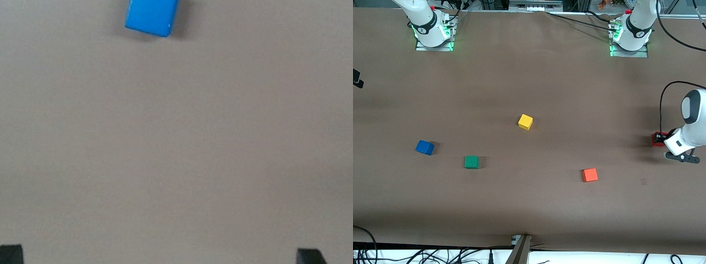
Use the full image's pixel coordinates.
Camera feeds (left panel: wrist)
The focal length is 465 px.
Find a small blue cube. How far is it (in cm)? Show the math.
Position in the image: (152, 10)
Edges: (128, 5), (176, 17)
Span in pixels = sqrt((176 - 128)^2 + (17 - 5)^2) = 49 px
Physical span: about 5.4 cm
Depth = focal length * physical span / span in pixels = 465 * 5.4 / 49 = 51.2 cm
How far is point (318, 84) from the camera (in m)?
0.567
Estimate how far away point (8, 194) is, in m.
0.613
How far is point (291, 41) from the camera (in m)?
0.560
